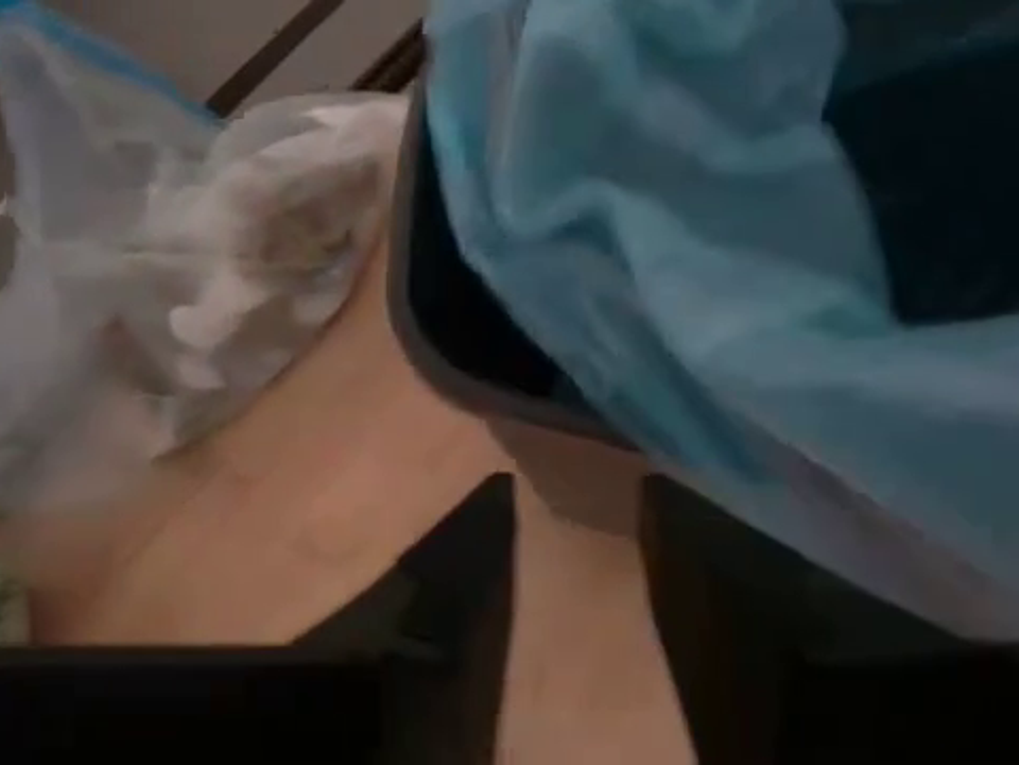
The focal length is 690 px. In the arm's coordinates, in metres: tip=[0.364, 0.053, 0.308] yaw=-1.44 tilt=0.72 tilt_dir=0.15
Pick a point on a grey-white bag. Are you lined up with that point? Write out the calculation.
Grey-white bag: pixel (153, 277)
Where the gripper would land if lowered straight down: (554, 615)
Error right in the picture ~ -0.223 m
Error up in the picture ~ 0.178 m
Picture right, in the arm's axes = (cos(yaw), sin(yaw)) = (cos(-1.44), sin(-1.44)) = (0.130, -0.991)
Picture up, in the arm's axes = (-sin(yaw), cos(yaw)) = (0.991, 0.130)
Move = error right * picture right + error up * picture up = -0.223 * (0.130, -0.991) + 0.178 * (0.991, 0.130) = (0.147, 0.244) m
Goal = tip + move = (0.364, 0.053) + (0.147, 0.244) = (0.511, 0.297) m
Distance to move = sqrt(0.147**2 + 0.244**2) = 0.285 m
Lined up (within 0.02 m)? 0.285 >= 0.02, so no
